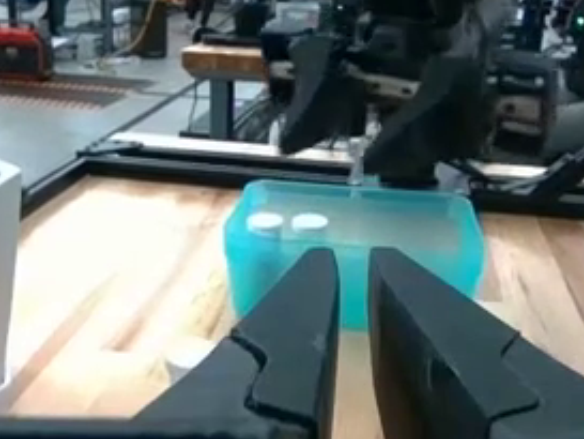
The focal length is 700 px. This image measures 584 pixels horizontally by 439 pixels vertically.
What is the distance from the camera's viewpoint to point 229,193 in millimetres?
764

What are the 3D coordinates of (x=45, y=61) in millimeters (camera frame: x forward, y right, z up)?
(5033, -1807, 1168)

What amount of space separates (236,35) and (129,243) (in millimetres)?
1486

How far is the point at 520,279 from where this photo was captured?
1.931 ft

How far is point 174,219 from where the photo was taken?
2.262ft

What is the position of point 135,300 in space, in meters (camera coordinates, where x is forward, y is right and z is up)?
(0.533, -0.118, -0.061)

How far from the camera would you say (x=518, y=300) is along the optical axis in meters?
0.56

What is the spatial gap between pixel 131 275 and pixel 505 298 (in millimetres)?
302

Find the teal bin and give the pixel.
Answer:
(351,249)

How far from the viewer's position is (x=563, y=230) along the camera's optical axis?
696 mm

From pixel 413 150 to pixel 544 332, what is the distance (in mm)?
210

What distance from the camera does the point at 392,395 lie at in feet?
0.29

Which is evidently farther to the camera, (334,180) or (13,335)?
(334,180)

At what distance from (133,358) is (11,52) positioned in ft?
16.74

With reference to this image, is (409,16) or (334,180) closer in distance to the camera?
(409,16)

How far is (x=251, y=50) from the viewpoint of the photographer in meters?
1.80

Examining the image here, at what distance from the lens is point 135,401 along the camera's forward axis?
0.42m

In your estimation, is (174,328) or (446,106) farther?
(174,328)
